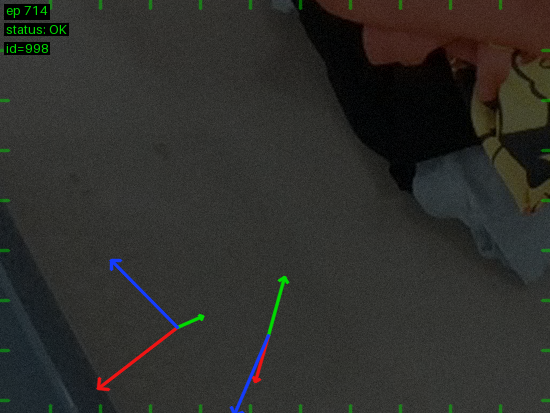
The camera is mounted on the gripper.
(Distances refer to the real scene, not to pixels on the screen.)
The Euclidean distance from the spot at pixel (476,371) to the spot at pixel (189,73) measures 0.26 m.
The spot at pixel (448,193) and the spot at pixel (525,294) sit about 0.08 m from each other.
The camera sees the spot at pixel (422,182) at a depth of 0.43 m.
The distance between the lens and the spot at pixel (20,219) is 0.47 m.
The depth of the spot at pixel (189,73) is 0.50 m.
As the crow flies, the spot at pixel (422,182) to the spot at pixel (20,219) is 0.25 m.
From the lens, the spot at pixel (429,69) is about 0.39 m away.
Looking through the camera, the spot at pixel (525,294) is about 0.43 m away.
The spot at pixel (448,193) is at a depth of 0.42 m.
